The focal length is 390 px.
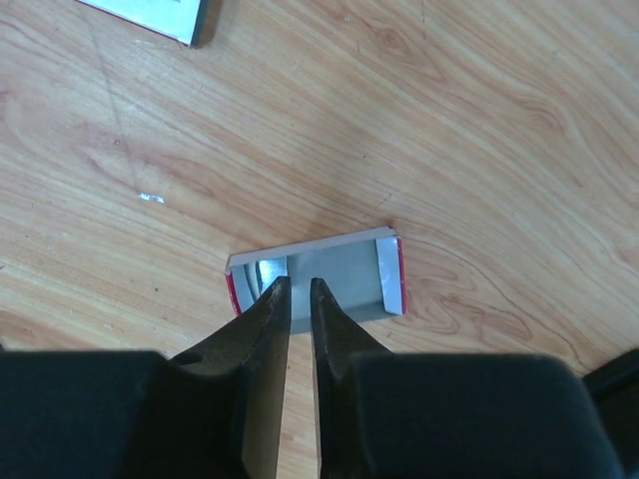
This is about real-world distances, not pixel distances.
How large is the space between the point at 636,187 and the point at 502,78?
2.97 inches

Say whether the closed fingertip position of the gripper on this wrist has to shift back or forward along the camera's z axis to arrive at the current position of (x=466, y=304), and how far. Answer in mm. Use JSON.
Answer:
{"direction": "forward", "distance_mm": 25}

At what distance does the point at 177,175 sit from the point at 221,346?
3.17 inches

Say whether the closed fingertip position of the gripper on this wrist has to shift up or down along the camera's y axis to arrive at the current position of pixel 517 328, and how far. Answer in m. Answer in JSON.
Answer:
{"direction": "down", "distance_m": 0.024}

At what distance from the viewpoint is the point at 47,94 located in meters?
0.126

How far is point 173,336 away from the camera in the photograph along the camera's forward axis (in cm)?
17.3

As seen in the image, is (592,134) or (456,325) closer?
(592,134)

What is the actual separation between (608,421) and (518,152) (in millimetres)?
145

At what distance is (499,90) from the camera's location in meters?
0.134

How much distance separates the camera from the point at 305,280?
162mm

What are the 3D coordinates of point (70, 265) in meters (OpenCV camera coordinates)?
(-0.099, 0.012, 0.155)

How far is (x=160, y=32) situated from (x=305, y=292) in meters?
0.106

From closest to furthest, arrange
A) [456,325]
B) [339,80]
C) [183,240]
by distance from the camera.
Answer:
[339,80] → [183,240] → [456,325]

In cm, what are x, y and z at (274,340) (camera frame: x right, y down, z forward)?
(-1.1, 2.7, 10.3)

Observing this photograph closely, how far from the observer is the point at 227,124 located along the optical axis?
13.4 cm

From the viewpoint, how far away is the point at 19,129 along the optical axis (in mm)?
131

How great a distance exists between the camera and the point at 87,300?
16.3 centimetres

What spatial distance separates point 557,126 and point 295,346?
0.458ft

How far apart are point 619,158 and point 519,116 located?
0.151ft

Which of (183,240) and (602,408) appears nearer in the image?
(183,240)

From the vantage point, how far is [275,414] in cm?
11.0

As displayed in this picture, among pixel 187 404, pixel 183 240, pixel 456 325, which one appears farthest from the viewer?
pixel 456 325

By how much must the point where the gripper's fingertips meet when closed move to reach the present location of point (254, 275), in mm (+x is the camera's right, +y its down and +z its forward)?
(-19, -4, 8)

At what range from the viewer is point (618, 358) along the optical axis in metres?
0.194

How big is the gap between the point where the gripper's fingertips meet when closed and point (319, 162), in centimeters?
4.8

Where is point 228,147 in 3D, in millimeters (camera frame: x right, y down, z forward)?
(-31, -32, 137)
